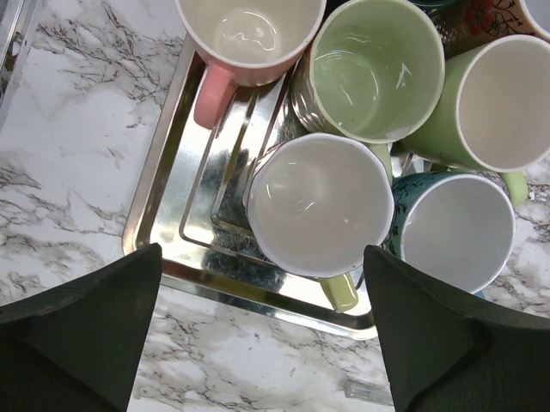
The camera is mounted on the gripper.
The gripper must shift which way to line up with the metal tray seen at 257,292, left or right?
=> Left
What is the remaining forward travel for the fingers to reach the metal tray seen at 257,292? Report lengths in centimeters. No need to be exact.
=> 6cm
